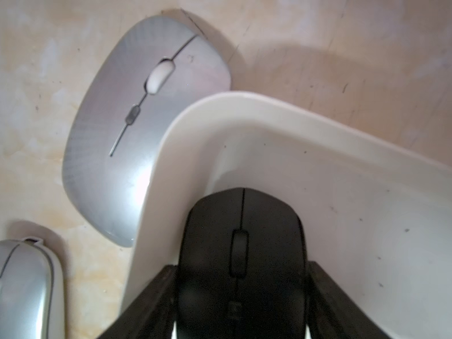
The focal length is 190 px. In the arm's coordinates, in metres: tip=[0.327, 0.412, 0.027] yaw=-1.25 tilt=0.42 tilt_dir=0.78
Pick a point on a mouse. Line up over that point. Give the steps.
Mouse: at (164, 68)
Going straight down, the gripper lands at: (238, 279)
Offset right in the image ≈ -0.031 m
Offset up in the image ≈ 0.091 m
Image right, in the arm's axes = (cos(yaw), sin(yaw)) = (cos(-1.25), sin(-1.25)) = (0.315, -0.949)
Image up, in the arm's axes = (-sin(yaw), cos(yaw)) = (0.949, 0.315)
Move = offset right · image right + offset up · image up = -0.031 · (0.315, -0.949) + 0.091 · (0.949, 0.315) = (0.077, 0.058) m
New position = tip + move = (0.327, 0.412) + (0.077, 0.058) = (0.404, 0.470) m
Distance to move = √(0.077² + 0.058²) = 0.096 m
Lined up before the move (within 0.02 m)? 0.096 ≥ 0.02, so no
